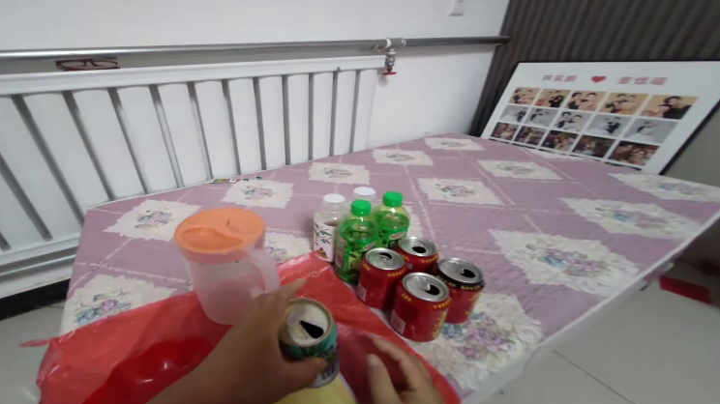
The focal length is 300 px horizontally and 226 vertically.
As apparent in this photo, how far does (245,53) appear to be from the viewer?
2.598 feet

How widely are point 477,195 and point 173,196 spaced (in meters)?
0.869

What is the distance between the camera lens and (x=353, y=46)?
0.980 metres

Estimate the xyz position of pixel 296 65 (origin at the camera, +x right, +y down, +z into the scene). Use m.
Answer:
(-0.183, -0.551, 0.846)

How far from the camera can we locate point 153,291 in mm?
504

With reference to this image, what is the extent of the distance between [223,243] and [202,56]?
2.417ft

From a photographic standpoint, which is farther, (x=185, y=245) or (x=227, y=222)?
(x=227, y=222)

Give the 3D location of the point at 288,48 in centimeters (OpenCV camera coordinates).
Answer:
(-21.1, -63.6, 85.1)

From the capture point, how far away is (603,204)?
3.158 feet

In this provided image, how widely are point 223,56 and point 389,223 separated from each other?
0.756 meters

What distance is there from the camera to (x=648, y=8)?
1.164 metres

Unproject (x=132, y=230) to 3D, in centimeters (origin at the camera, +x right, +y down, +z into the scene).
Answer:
(-54.1, 10.3, 64.4)

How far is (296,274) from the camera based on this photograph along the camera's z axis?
0.576 meters

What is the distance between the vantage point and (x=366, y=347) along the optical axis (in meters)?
0.488

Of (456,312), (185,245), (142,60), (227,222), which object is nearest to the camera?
(185,245)

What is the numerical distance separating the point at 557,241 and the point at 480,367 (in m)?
0.417

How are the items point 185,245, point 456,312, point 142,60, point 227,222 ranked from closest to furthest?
point 185,245, point 227,222, point 456,312, point 142,60

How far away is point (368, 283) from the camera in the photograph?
0.515m

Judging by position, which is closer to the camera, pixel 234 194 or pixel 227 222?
pixel 227 222

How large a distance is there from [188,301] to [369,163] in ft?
2.672

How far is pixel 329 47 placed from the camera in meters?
0.931

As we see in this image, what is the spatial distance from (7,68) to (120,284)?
0.689m

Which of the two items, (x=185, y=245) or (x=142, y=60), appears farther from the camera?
(x=142, y=60)
